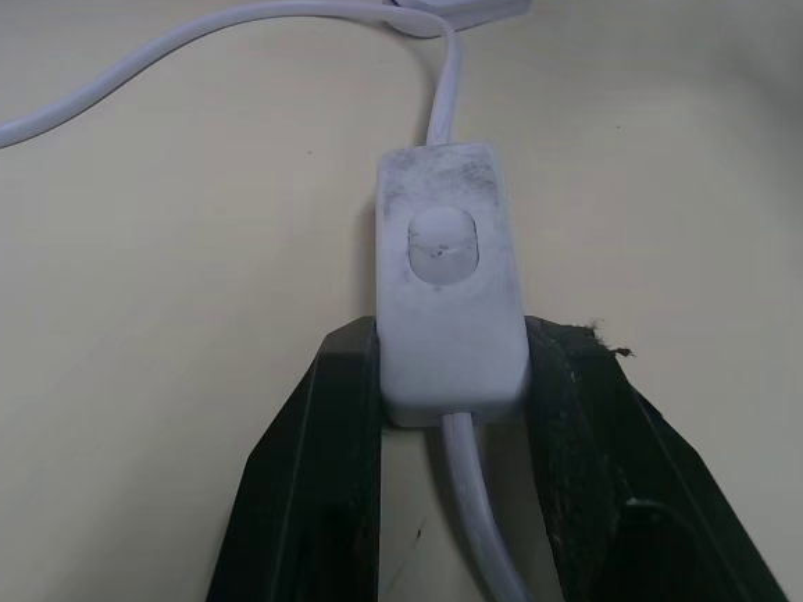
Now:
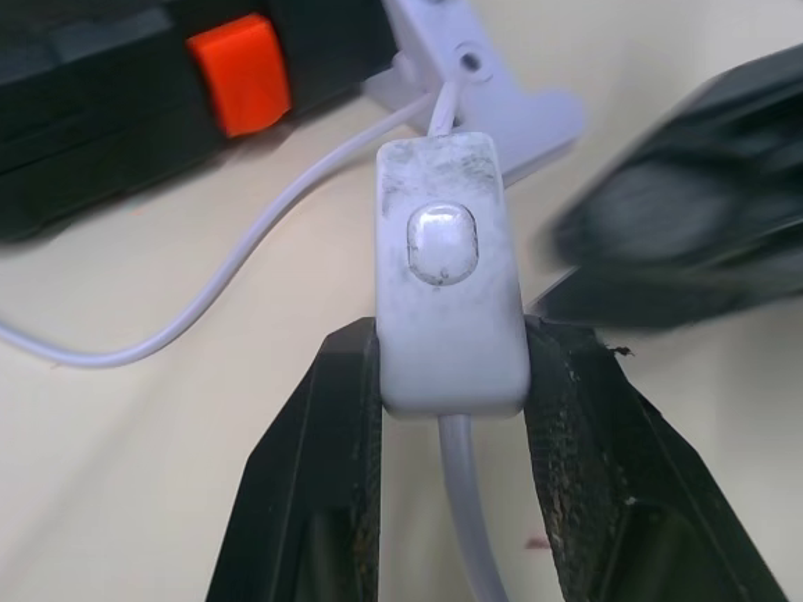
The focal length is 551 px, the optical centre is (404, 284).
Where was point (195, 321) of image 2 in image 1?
[87, 113]
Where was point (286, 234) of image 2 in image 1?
[209, 43]
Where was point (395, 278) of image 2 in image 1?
moved
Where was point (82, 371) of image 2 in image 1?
out of view
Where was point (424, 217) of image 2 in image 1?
moved
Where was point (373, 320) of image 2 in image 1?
on the gripper
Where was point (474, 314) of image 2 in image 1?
moved
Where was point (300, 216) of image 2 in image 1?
[227, 29]
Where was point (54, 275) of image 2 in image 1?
out of view
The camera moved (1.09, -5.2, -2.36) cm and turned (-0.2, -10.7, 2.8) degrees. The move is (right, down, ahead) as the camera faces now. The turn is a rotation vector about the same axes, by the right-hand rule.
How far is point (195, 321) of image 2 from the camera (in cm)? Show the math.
Match in image 1: (87, 113)
Lens distortion: small
Without the rotation = (87, 113) rotated by (0.2, 10.7, -2.8) degrees = (205, 137)
Parallax in y = 137 - 321 = -184 px
Pixels from centre = 137 - 284 = -147 px
Depth = (focal length * move down - pixels from centre * move ahead) / parallax = (551 * (-5.2) - (-147) * (-2.36)) / (-184) = (-2865.2 - 346.92) / (-184) = -3212.12 / (-184) = 17.5 cm
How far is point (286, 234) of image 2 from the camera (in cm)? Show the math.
Match in image 1: (209, 43)
Lens distortion: small
Without the rotation = (209, 43) rotated by (0.2, 10.7, -2.8) degrees = (308, 59)
Parallax in y = 59 - 234 = -175 px
Pixels from centre = 59 - 284 = -225 px
Depth = (focal length * move down - pixels from centre * move ahead) / parallax = (551 * (-5.2) - (-225) * (-2.36)) / (-175) = (-2865.2 - 531) / (-175) = -3396.2 / (-175) = 19.4 cm
